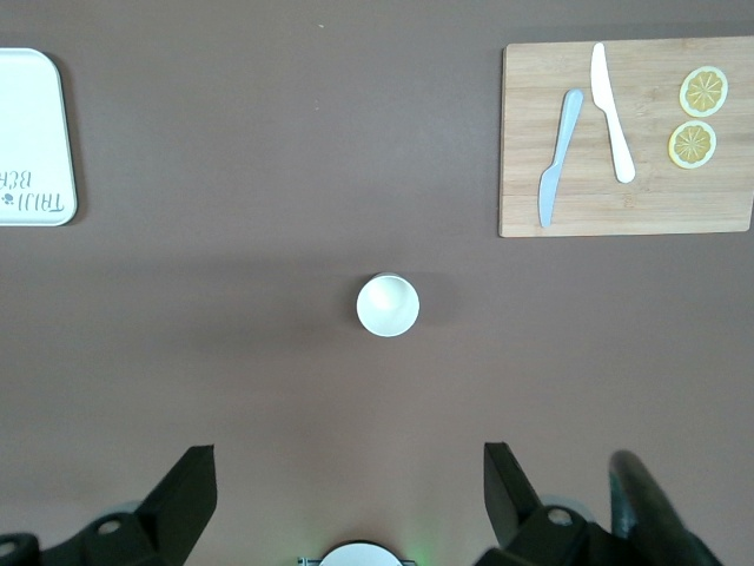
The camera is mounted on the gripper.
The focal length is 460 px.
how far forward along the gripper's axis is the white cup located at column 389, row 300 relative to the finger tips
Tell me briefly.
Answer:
Approx. 43.3 centimeters.
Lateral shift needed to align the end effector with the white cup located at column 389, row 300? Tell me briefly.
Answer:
Maybe 2.7 centimeters right.
